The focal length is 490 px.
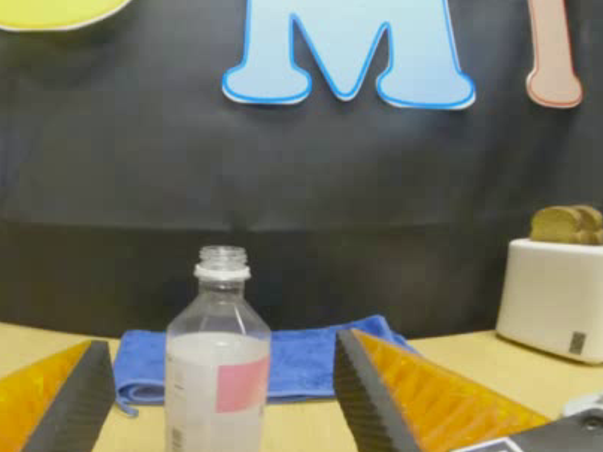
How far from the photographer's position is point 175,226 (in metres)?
0.595

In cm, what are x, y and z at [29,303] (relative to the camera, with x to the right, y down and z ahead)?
(-37.3, 14.2, 58.9)

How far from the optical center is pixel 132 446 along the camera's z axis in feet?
1.188

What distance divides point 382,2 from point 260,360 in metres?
0.574

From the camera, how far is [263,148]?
1.972 feet

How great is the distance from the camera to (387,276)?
670 millimetres

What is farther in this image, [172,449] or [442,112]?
[442,112]

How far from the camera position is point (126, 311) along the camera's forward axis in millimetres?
614

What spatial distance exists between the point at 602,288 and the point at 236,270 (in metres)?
0.475

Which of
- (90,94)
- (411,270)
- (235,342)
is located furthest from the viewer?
(411,270)

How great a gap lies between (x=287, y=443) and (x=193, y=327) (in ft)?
0.673

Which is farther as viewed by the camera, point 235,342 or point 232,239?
point 232,239

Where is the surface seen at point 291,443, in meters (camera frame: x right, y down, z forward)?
(0.001, 0.223, 0.389)

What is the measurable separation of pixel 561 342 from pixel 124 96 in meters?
0.691

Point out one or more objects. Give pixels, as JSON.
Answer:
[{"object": "clear plastic water bottle", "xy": [217, 381]}]

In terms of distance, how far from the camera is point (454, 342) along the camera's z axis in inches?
26.94

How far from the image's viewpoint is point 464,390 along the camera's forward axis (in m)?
0.114

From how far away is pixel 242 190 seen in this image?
60.3cm
